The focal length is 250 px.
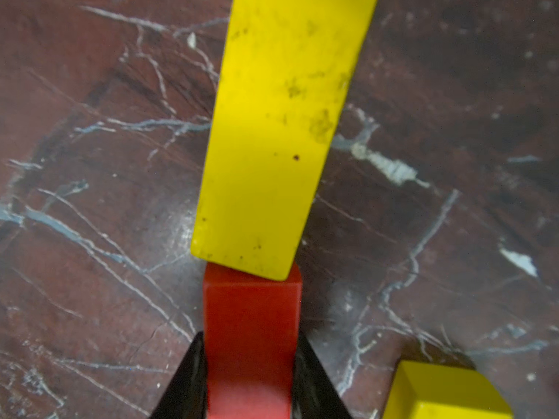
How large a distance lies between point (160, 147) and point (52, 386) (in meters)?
0.126

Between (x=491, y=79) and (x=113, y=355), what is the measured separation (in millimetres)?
161

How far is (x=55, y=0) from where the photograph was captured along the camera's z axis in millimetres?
61

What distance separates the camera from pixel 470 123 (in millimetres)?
76

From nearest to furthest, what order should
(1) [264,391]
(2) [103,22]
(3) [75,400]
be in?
(2) [103,22] < (1) [264,391] < (3) [75,400]

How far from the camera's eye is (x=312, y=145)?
62 mm

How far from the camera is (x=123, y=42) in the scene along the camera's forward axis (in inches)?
2.57

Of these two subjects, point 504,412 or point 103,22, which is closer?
point 103,22

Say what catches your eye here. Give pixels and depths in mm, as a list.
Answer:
- yellow bar [279,130]: 60 mm
- red block [252,318]: 76 mm

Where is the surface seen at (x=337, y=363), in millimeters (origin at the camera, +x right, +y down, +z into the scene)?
(22, 57, 104)

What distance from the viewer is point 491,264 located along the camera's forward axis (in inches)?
3.57

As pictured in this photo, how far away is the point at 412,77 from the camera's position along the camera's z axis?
0.235 feet

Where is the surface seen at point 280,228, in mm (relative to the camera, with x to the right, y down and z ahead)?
(0, 5, 69)

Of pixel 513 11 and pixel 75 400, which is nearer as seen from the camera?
pixel 513 11

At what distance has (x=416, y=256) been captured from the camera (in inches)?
3.51

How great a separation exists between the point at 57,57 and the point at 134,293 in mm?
79

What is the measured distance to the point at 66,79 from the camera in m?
0.068

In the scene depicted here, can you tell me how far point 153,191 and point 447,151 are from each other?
91 mm
